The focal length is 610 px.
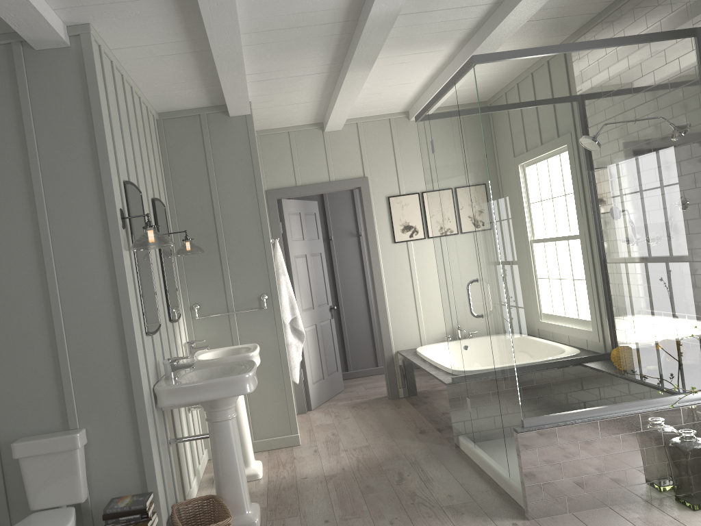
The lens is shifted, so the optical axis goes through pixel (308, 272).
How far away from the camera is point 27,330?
303cm

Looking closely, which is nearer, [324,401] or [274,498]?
[274,498]

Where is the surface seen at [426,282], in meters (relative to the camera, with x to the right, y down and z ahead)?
(1.17, 0.10, 5.97)

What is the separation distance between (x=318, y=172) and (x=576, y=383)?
344 cm

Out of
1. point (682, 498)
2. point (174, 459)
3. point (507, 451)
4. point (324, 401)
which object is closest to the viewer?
point (682, 498)

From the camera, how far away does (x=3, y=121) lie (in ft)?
9.89

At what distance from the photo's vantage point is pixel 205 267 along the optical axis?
190 inches

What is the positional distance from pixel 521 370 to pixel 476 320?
0.55 meters

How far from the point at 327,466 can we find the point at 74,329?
211 centimetres

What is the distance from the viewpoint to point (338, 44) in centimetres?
383

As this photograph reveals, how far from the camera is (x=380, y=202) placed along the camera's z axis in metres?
5.94

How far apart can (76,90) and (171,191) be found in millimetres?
1783

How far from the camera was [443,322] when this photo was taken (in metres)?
5.98

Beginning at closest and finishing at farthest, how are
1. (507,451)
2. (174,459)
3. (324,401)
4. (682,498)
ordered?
1. (682,498)
2. (507,451)
3. (174,459)
4. (324,401)

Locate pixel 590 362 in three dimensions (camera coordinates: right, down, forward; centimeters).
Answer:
(145, 46, 310)

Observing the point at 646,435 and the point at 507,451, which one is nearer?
the point at 646,435

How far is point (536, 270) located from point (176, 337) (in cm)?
241

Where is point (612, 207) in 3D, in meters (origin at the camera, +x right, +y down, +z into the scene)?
(1.56, -0.33, 3.11)

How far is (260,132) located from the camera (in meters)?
5.85

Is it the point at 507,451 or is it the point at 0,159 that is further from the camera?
the point at 507,451

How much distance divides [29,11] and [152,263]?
1.56m

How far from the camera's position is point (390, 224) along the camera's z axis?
595 centimetres

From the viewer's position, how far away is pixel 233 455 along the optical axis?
11.3 ft
